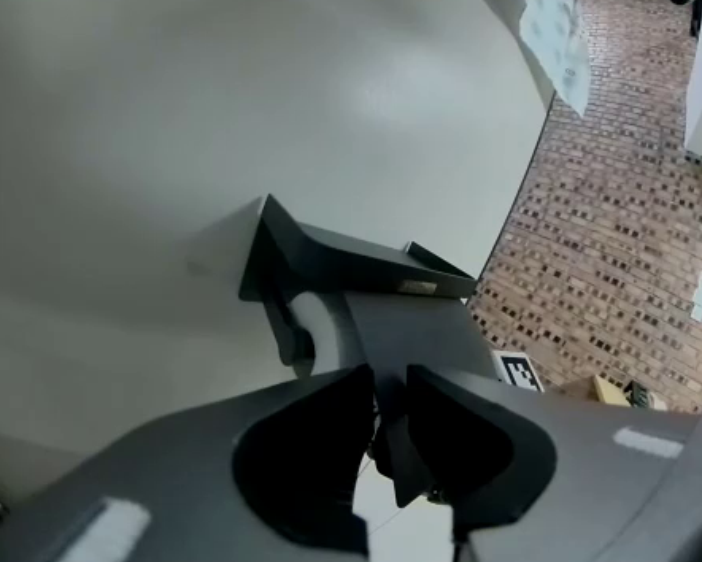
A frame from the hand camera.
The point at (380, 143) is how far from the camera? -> 20.2 cm
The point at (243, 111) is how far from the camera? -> 14.2 cm
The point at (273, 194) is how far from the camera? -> 18.2 cm
